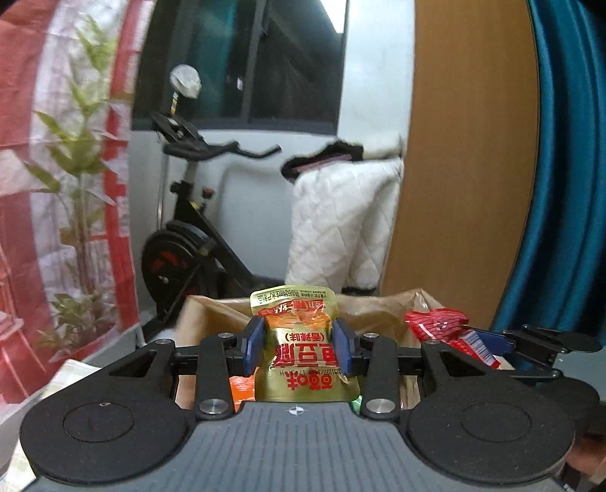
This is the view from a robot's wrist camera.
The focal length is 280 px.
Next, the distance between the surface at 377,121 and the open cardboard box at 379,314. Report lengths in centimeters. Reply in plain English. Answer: The surface at 377,121 and the open cardboard box at 379,314 sit about 97.5 cm from each other.
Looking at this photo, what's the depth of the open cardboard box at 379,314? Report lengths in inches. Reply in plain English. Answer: The open cardboard box at 379,314 is at a depth of 13.6 in.
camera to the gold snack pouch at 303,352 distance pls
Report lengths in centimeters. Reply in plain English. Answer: Seen from the camera, the gold snack pouch at 303,352 lies at a depth of 12.4 cm.
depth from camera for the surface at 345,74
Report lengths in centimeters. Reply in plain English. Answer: In camera coordinates, the surface at 345,74 has a depth of 102.9 cm.
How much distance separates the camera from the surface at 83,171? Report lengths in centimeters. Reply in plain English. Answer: Along the camera's viewing axis, the surface at 83,171 is 66.3 cm out.
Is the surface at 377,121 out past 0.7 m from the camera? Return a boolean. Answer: true
